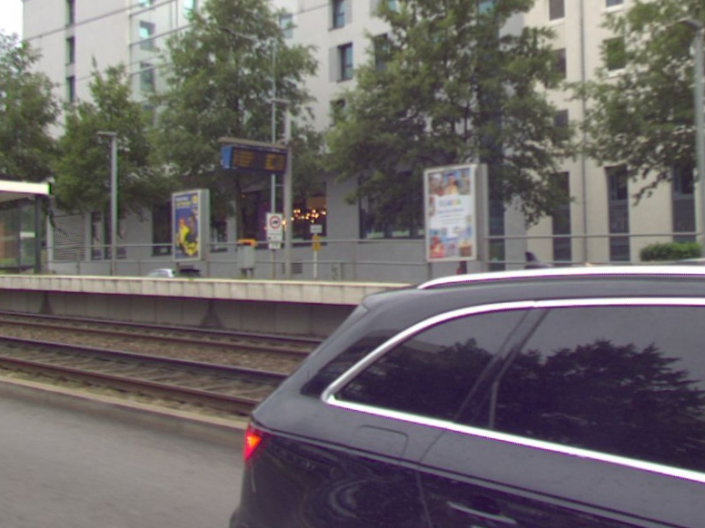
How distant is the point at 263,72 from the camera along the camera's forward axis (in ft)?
135

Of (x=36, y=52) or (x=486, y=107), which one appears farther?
(x=36, y=52)

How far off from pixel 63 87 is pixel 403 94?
45.5 m

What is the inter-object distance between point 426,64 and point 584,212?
10306 mm

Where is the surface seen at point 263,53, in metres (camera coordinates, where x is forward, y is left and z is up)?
(43.82, 4.20, 9.91)

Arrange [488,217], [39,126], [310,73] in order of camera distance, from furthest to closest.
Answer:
[39,126], [310,73], [488,217]

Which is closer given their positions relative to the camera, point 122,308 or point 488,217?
point 488,217

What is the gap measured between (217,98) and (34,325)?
19.8 m

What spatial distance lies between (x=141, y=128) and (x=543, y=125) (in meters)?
26.3

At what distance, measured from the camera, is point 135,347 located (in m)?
17.0

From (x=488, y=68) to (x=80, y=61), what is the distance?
43010 millimetres

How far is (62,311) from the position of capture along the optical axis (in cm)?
2671

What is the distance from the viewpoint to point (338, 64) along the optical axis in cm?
4835

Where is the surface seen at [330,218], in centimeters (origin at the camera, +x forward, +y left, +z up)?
(5134, 115, 255)

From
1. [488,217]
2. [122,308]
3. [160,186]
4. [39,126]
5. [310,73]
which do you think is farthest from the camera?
[39,126]

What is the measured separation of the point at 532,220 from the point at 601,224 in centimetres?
595

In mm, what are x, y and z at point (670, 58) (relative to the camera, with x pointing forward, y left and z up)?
(28739, -10449, 6570)

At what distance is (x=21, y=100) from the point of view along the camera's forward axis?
6139 cm

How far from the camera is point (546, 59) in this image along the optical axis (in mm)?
34286

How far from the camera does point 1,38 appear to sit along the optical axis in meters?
61.6

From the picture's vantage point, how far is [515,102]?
118ft

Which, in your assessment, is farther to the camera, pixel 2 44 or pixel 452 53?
pixel 2 44

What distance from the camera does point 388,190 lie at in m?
34.9
